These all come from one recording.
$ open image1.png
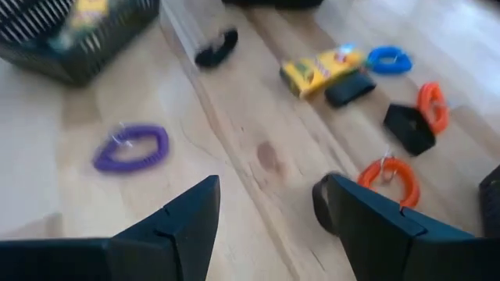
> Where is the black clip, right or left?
right
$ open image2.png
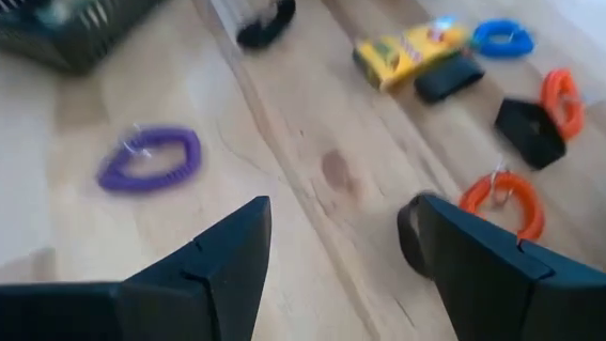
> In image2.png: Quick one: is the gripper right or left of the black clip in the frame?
left
